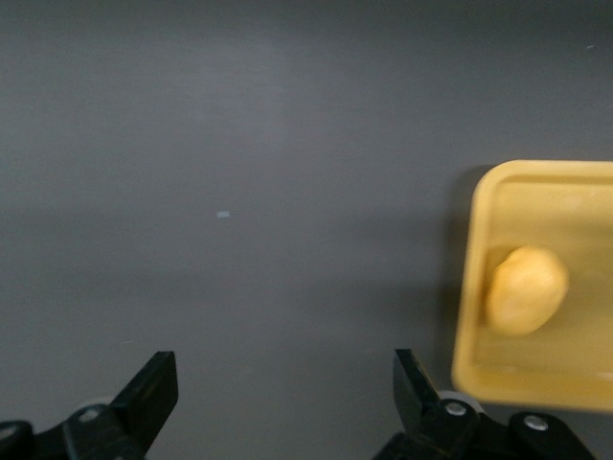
depth order point (544, 272) vs point (180, 154) - farther: point (180, 154)
line length the tray at (466, 317) to point (382, 129) (inches): 8.5
point (233, 292) camera distance (inches): 17.4
point (5, 345) camera depth (inches): 19.5
Distance (point (180, 154), point (431, 88)) (inches): 10.8
the tray at (466, 317) depth value (inches): 15.4
distance from camera to point (431, 88) (inches): 14.5
point (233, 292) to point (260, 389) straight line (inches): 5.2
